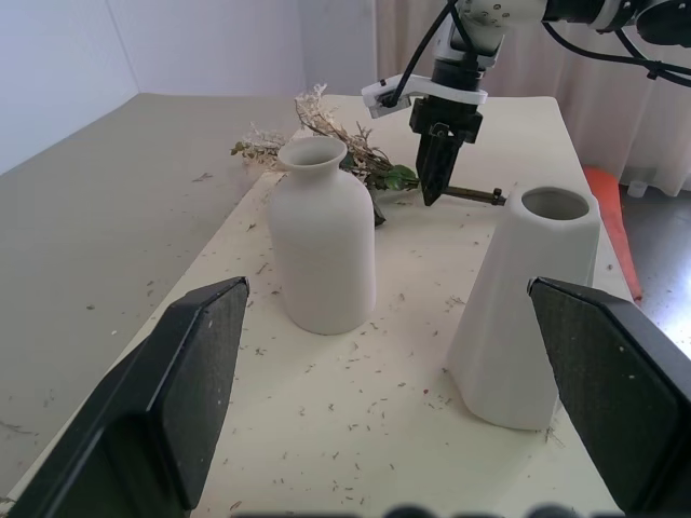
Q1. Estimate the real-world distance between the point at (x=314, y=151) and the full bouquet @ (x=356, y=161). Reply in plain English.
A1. Roughly 163 mm in a straight line.

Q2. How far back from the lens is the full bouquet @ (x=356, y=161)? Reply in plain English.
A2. I'd say 441 mm.

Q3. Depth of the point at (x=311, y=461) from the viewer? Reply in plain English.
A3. Looks like 255 mm.

